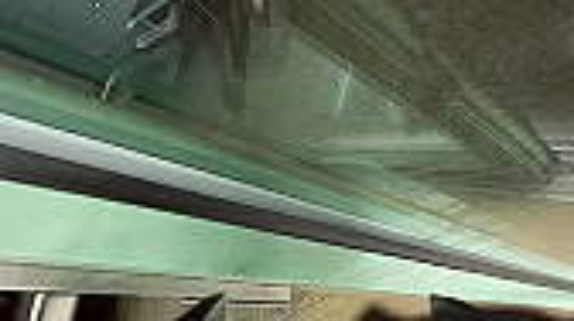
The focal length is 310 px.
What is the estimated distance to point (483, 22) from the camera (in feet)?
0.403

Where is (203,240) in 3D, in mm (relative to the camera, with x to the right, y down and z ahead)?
(-40, 39, 149)

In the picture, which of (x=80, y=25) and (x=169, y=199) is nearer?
(x=80, y=25)

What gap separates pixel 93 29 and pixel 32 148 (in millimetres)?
52

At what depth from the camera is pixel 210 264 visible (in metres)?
0.155

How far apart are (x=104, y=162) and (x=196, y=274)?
2.73 inches

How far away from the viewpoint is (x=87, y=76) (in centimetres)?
10.8

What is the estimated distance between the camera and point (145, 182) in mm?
136

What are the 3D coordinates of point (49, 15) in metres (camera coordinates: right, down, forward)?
(-0.069, -0.043, 0.090)

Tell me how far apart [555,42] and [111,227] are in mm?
203

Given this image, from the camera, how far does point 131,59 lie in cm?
10.8

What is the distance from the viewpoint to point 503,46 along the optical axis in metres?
0.132

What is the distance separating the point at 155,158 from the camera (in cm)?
13.5

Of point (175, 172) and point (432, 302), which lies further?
point (175, 172)

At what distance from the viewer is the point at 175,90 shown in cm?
12.3

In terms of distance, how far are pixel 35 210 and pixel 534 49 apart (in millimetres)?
211

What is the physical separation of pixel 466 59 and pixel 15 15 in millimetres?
164

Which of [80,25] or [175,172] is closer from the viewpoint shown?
[80,25]

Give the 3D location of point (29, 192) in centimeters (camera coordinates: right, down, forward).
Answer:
(-8.9, 1.1, 10.7)

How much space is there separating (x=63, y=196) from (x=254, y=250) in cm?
9.0

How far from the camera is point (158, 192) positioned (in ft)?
0.449
